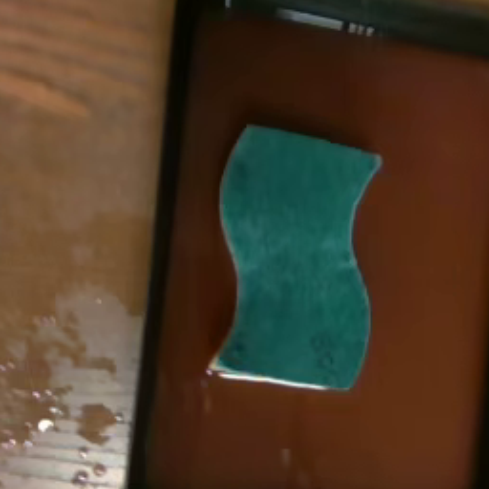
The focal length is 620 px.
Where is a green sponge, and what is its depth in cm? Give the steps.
Position in the image: (295, 182)
Opposite edges: (288, 382), (302, 136)
Size in the image = √((302 - 288)² + (382 - 136)²) = 246 px
Actual size ≈ 11.4 cm
Distance = focal length × actual size / size in the image = 620 × 11.4 / 246 = 28.7 cm
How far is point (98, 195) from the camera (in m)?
0.30
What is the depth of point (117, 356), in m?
0.30
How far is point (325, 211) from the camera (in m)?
0.29
